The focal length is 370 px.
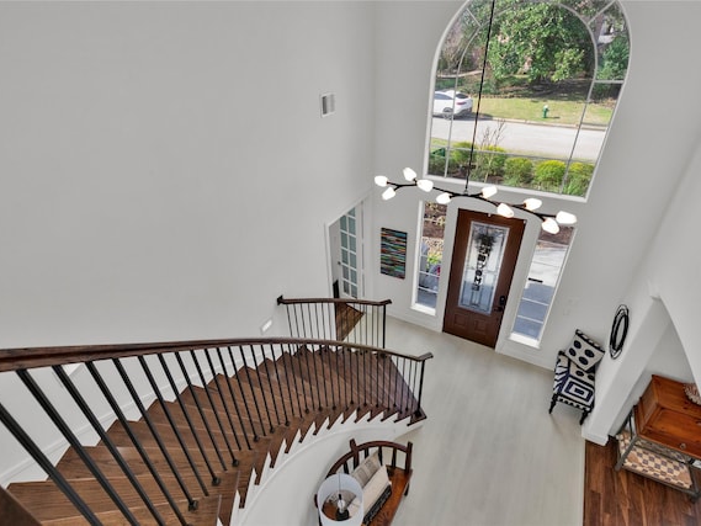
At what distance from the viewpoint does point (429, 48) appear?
4.23m

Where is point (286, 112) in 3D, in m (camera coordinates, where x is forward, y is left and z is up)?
(3.36, 0.58, 1.35)

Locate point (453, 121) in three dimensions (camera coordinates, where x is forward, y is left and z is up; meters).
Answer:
(4.56, -1.25, 1.72)

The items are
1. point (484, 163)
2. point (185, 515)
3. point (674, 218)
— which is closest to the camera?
point (185, 515)

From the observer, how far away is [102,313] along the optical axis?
233cm

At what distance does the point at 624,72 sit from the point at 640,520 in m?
4.25

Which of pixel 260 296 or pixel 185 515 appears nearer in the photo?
pixel 185 515

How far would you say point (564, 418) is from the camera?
15.0 feet

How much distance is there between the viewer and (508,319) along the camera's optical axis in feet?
17.1

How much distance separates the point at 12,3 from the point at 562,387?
5.56 metres

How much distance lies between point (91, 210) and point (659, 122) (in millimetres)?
4576

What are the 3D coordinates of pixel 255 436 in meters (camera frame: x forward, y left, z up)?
(2.34, 0.60, -1.09)

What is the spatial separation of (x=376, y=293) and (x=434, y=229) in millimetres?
1531

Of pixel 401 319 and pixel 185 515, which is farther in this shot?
pixel 401 319

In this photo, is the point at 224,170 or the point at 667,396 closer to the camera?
the point at 224,170

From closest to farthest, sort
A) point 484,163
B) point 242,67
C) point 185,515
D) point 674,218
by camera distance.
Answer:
point 185,515, point 242,67, point 674,218, point 484,163

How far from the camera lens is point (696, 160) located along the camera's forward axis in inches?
127

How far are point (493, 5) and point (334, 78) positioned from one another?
5.42 feet

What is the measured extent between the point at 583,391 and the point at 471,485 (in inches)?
69.5

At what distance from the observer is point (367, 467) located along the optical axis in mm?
3522

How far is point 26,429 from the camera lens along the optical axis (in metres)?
2.13

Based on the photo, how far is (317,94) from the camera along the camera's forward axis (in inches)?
146

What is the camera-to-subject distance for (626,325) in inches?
155
